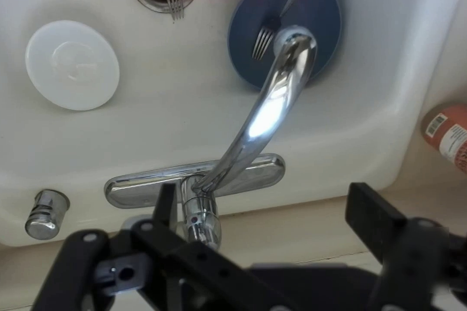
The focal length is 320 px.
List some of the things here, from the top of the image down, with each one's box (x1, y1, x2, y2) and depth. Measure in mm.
blue plate: [228, 0, 342, 89]; 466 mm
metal fork: [252, 0, 294, 60]; 483 mm
white plate: [26, 20, 119, 111]; 493 mm
chrome faucet: [105, 26, 317, 249]; 307 mm

